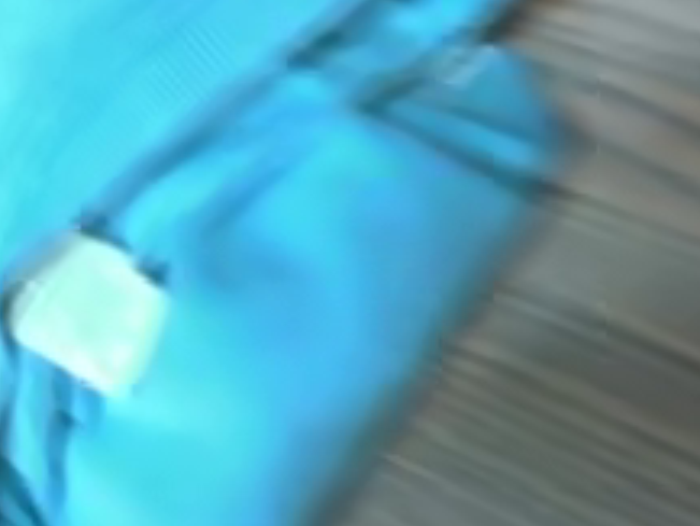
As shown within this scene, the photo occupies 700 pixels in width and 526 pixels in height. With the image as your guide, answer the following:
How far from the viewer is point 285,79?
0.190m

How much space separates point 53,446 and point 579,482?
0.355ft

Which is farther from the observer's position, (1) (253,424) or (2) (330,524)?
(2) (330,524)

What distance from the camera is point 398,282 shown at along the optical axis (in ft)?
0.646

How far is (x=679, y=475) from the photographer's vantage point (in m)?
0.213

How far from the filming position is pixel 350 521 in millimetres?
233

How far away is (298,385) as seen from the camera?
19.5cm

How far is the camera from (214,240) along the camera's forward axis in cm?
19.3

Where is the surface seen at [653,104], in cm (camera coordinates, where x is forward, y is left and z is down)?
(20.7, -5.4, -2.9)

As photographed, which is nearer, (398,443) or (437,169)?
(437,169)

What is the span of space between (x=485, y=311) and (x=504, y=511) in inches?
1.66

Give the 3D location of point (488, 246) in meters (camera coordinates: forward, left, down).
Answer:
(0.201, -0.025, -0.003)

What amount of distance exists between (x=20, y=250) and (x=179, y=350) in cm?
3.6

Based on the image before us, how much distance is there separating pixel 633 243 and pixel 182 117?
0.292 ft

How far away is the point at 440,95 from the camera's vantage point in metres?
0.204

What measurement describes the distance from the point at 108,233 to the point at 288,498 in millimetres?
63

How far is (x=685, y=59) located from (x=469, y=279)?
55 millimetres

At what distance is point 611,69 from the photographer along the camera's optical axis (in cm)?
20.8

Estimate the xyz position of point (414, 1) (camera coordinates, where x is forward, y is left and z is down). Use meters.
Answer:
(0.199, -0.011, -0.047)

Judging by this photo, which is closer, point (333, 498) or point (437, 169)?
point (437, 169)

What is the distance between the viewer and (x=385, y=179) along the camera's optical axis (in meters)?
0.195
